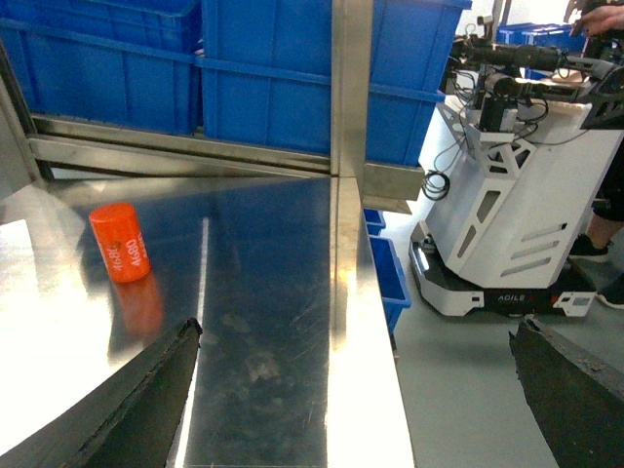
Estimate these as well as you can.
distance between the small blue bin at column 389, row 282 and the capacitor at column 121, row 243 - 0.893 m
range to the point at column 472, row 148 - 1.478 m
farther target (the small blue bin at column 389, row 282, the capacitor at column 121, row 243) - The small blue bin
range to the point at column 533, row 275 - 1.454 m
additional distance the point at column 516, row 232 beyond the point at column 299, row 190 - 0.690 m
the point at column 299, row 190 to the point at column 472, row 148 dist - 1.033 m
the point at column 61, row 49 distance from lens - 0.768 m
distance from camera to the point at column 387, row 22 - 0.684 m
